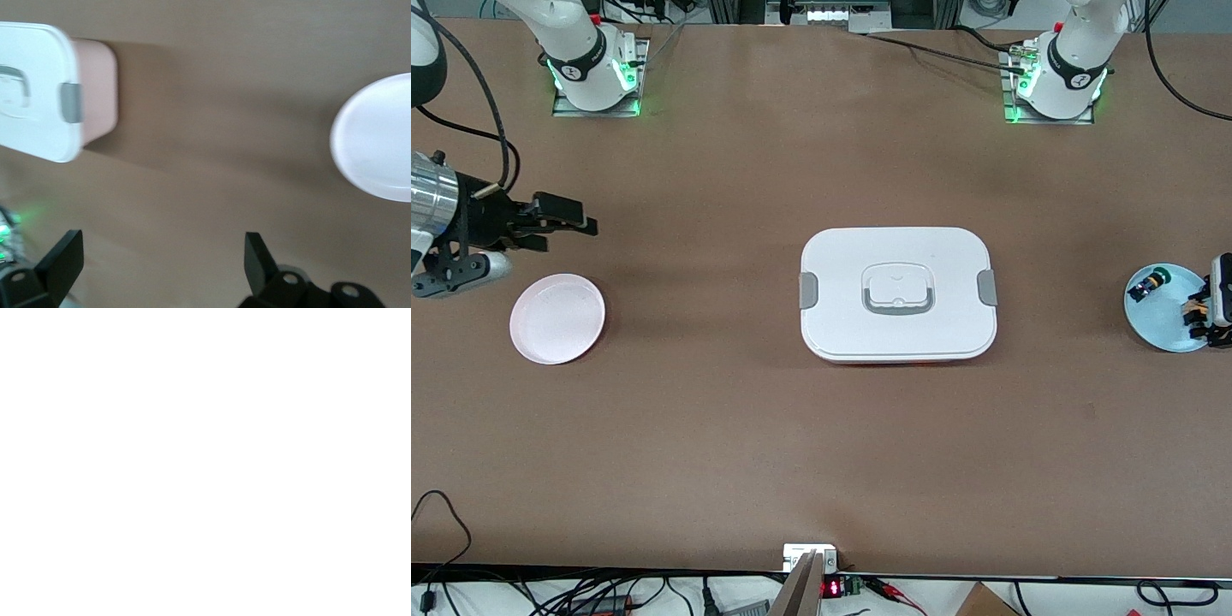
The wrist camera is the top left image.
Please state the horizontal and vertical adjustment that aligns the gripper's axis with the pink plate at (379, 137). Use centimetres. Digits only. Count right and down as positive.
(+30, -3)
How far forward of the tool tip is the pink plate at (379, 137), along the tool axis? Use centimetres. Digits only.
24
